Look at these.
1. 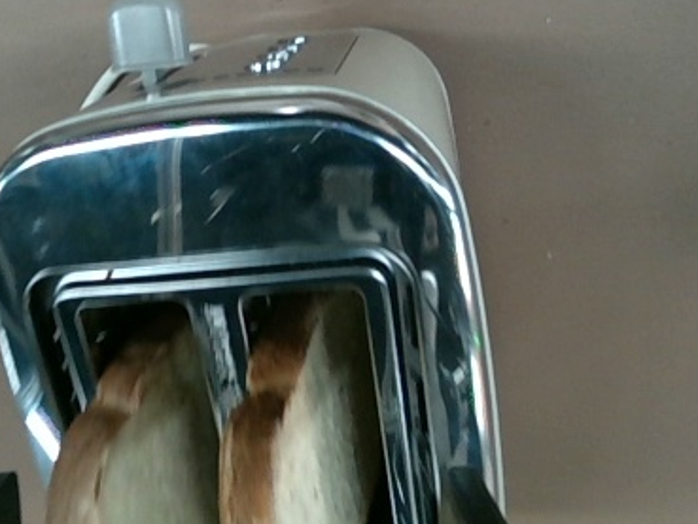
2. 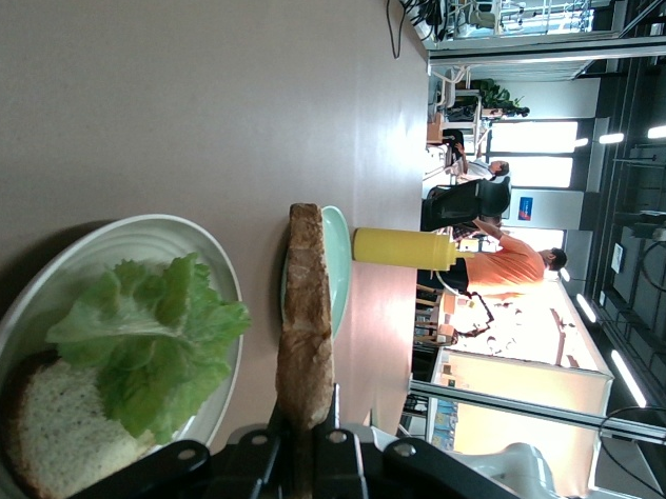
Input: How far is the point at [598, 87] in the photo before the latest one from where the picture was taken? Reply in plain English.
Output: Looking through the camera, the point at [598, 87] in the photo before the latest one is about 35.7 centimeters away.
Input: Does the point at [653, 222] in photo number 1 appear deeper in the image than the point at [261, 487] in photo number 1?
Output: yes
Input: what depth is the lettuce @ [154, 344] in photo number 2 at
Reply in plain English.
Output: The camera depth at the lettuce @ [154, 344] in photo number 2 is 23.5 centimeters.
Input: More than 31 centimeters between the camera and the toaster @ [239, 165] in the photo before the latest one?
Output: no
